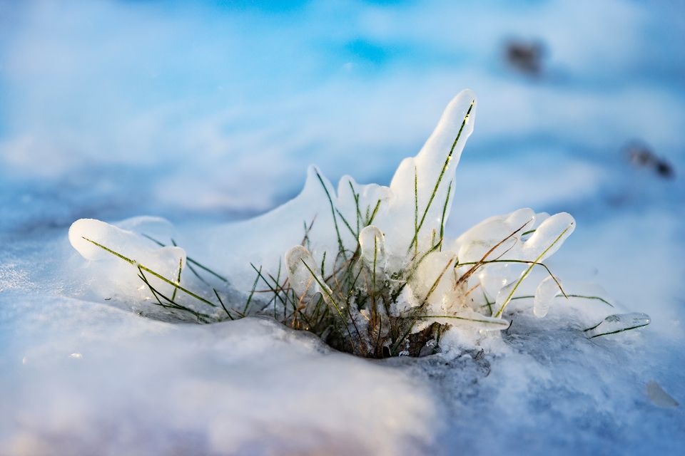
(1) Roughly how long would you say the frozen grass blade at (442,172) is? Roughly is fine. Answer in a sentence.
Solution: It's 5 centimeters long.
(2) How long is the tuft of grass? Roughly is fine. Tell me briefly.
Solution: 16 centimeters or so.
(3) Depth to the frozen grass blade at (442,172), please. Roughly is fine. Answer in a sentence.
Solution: I'd say 25 centimeters.
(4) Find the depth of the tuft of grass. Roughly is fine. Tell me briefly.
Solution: 26 centimeters.
